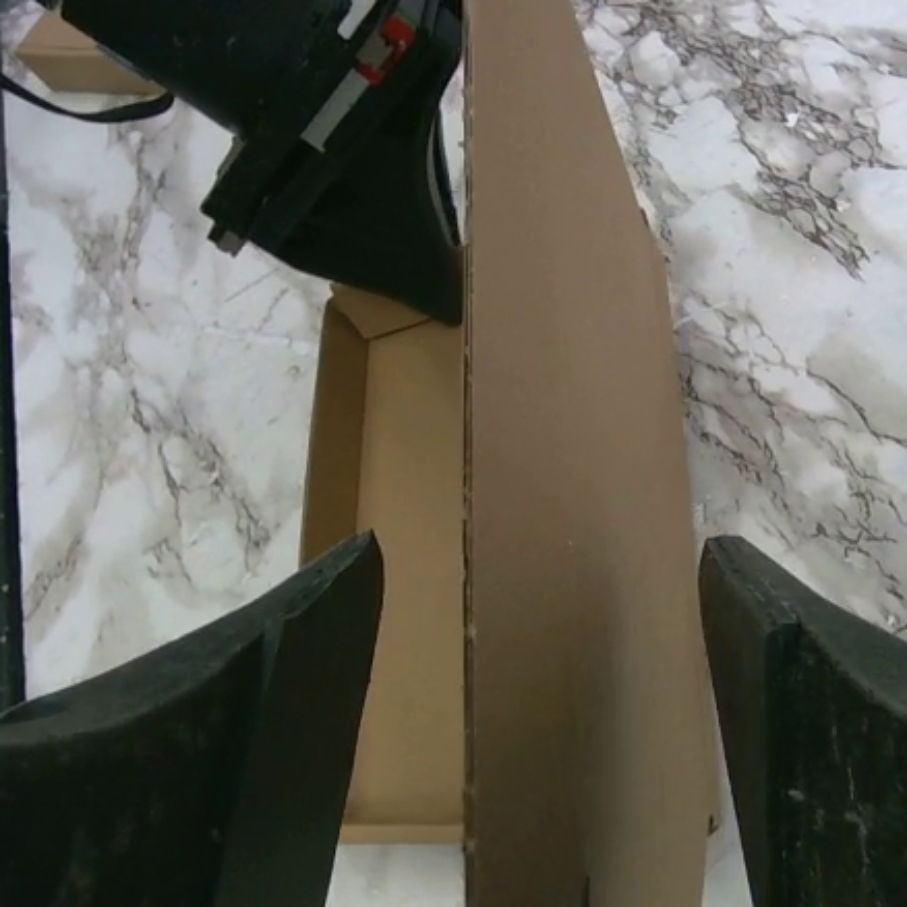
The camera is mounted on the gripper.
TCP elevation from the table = 13.7 cm.
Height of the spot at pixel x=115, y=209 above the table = 0.0 cm.
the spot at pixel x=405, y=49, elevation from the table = 14.1 cm.
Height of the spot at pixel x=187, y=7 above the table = 16.3 cm.
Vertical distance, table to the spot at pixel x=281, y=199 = 10.7 cm.
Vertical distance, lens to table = 27.3 cm.
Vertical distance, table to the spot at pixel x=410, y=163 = 10.0 cm.
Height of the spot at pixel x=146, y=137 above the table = 0.0 cm.
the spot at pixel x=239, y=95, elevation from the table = 13.9 cm.
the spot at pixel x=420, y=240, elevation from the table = 6.8 cm.
